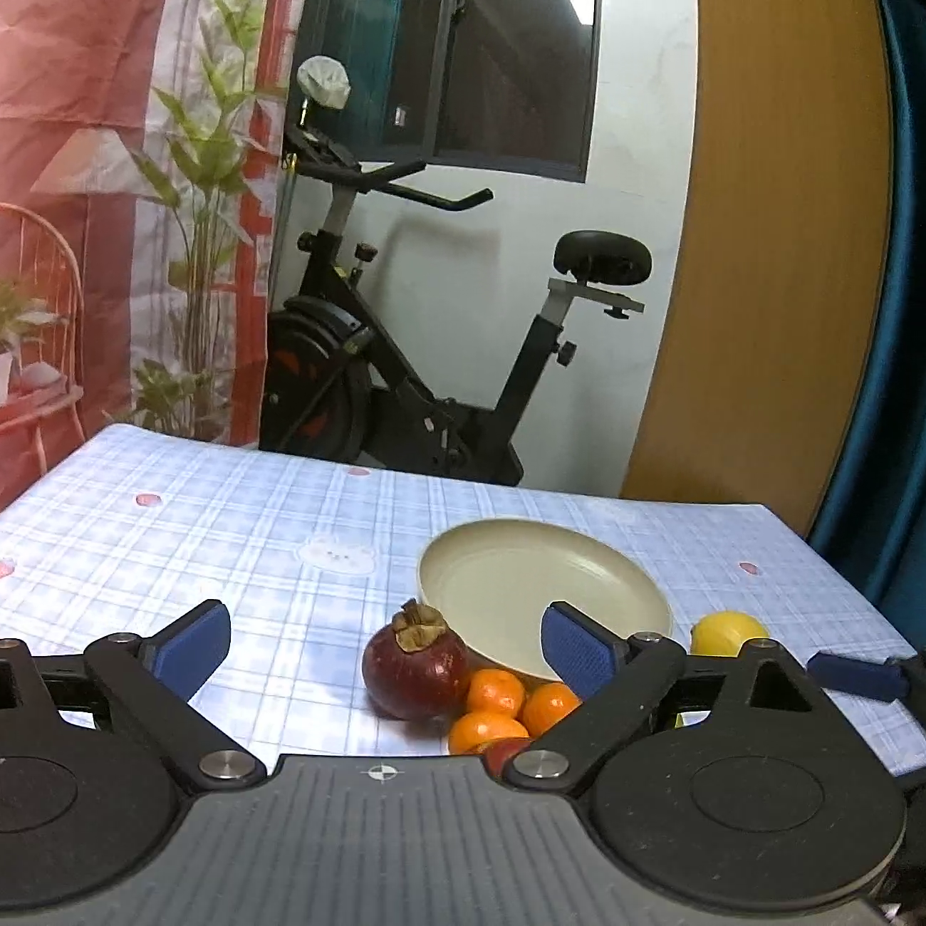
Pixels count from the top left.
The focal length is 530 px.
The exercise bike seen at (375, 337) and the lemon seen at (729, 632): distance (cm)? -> ~106.7 centimeters.
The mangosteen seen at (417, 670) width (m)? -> ~0.057 meters.
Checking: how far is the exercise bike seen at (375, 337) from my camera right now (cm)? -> ~122.9 centimeters.
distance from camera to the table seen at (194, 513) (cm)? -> ~44.6 centimeters.
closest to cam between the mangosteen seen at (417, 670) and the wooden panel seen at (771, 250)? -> The mangosteen.
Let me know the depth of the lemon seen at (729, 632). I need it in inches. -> ~11.5 inches.
